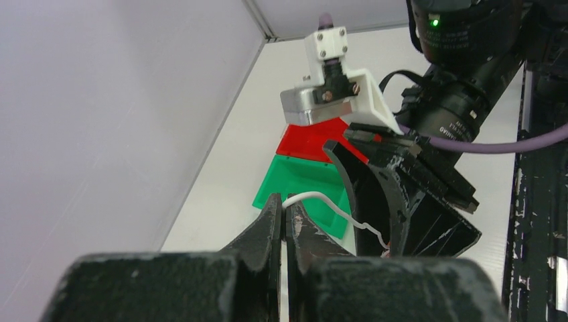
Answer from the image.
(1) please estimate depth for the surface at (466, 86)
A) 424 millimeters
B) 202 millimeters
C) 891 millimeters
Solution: B
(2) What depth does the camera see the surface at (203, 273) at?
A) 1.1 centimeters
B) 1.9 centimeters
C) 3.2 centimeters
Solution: C
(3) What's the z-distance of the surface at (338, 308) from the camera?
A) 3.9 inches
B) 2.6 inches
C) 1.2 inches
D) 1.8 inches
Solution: C
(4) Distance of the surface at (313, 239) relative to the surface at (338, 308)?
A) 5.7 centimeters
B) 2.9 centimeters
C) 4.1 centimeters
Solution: A
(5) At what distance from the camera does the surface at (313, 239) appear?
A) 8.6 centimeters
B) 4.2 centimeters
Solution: A
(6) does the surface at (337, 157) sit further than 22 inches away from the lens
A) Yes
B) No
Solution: B
